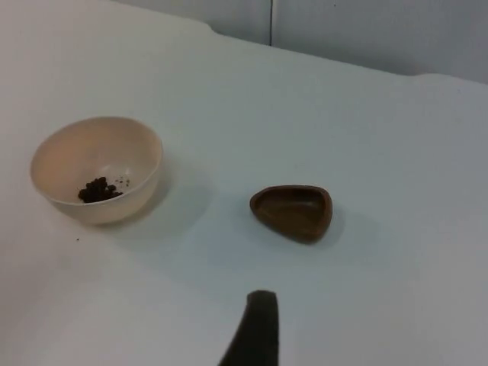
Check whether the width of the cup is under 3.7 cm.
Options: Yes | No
No
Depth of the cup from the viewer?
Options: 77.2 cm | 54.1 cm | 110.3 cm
54.1 cm
